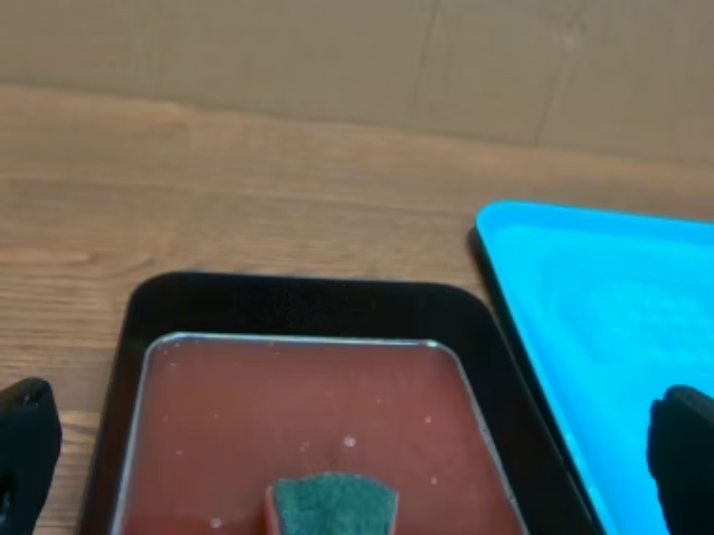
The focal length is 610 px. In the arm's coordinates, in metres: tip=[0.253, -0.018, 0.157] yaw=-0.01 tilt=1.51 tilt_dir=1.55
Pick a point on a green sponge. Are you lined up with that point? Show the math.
Green sponge: at (326, 503)
Going straight down, the gripper lands: below the picture
Gap right in the picture ≈ 0.015 m
Gap up in the picture ≈ 0.077 m
Picture right, in the arm's axes = (cos(yaw), sin(yaw)) = (cos(-0.01), sin(-0.01)) = (1.000, -0.010)
Picture up, in the arm's axes = (-sin(yaw), cos(yaw)) = (0.010, 1.000)
Move = gap right × picture right + gap up × picture up = 0.015 × (1.000, -0.010) + 0.077 × (0.010, 1.000) = (0.016, 0.077) m
Goal = tip + move = (0.253, -0.018) + (0.016, 0.077) = (0.269, 0.059) m
Length of the move = √(0.016² + 0.077²) = 0.079 m
Lined up (within 0.02 m)? 0.079 ≥ 0.02, so no
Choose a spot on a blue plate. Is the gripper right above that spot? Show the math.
Blue plate: at (658, 302)
Going straight down, the gripper lands: below the picture
Gap right in the picture ≈ 0.248 m
Gap up in the picture ≈ 0.275 m
Picture right, in the arm's axes = (cos(yaw), sin(yaw)) = (cos(-0.01), sin(-0.01)) = (1.000, -0.010)
Picture up, in the arm's axes = (-sin(yaw), cos(yaw)) = (0.010, 1.000)
Move = gap right × picture right + gap up × picture up = 0.248 × (1.000, -0.010) + 0.275 × (0.010, 1.000) = (0.251, 0.273) m
Goal = tip + move = (0.253, -0.018) + (0.251, 0.273) = (0.504, 0.255) m
Length of the move = √(0.251² + 0.273²) = 0.371 m
Lined up (within 0.02 m)? 0.371 ≥ 0.02, so no
